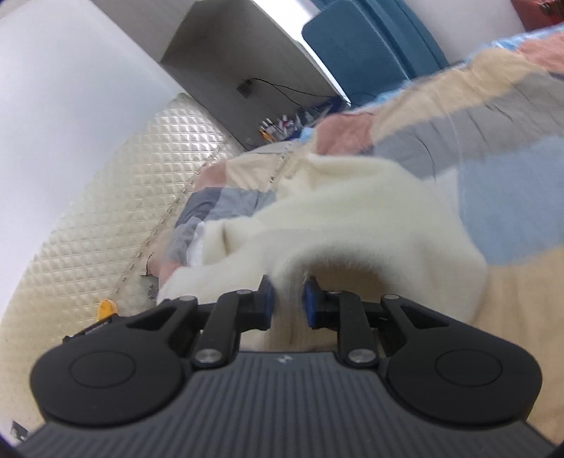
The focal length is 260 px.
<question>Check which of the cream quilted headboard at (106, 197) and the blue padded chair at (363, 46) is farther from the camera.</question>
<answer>the blue padded chair</answer>
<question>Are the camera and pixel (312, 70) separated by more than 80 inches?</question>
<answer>no</answer>
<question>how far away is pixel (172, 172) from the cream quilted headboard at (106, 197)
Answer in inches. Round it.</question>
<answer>12 inches</answer>
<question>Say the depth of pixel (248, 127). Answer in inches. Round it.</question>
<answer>55 inches</answer>
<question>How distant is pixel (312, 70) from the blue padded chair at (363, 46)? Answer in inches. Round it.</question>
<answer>13 inches</answer>
